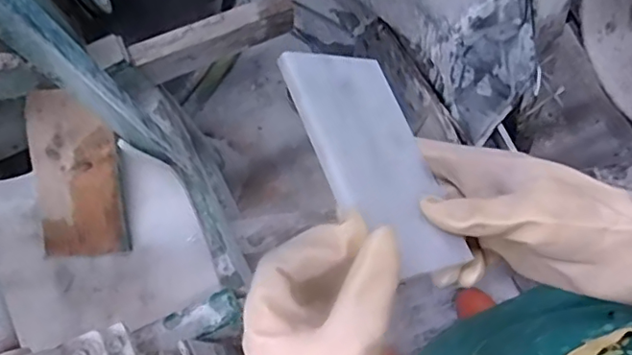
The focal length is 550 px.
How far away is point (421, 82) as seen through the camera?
112.7 cm

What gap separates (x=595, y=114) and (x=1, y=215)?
1229 millimetres

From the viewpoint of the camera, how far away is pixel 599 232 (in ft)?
0.985

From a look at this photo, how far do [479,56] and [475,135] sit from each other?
20.0 centimetres

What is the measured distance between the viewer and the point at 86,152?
33.76 inches

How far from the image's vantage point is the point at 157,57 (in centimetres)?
92.3

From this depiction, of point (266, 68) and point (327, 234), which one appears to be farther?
point (266, 68)

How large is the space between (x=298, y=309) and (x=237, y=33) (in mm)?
735

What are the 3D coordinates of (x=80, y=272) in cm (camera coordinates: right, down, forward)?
(-35.2, 14.8, 87.0)

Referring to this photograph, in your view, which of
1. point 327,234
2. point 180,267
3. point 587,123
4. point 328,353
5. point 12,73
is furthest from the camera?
point 587,123

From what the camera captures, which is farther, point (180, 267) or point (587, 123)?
point (587, 123)

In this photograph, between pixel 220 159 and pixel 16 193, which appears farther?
pixel 220 159

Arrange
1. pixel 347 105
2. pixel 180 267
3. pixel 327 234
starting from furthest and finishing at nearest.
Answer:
pixel 180 267 → pixel 347 105 → pixel 327 234

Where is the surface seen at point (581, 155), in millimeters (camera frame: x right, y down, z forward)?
(654, -53, 1301)

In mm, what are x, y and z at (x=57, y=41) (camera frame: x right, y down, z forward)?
(-247, -129, 584)

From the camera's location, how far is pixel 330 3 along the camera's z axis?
51.03 inches

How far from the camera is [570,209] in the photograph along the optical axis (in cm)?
30.7

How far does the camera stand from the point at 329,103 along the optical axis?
33.3 cm

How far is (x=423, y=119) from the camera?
114.4 centimetres

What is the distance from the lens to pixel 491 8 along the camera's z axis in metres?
0.777

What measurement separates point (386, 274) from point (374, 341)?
33mm

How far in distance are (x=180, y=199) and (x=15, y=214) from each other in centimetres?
24.6

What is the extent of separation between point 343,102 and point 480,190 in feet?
0.330
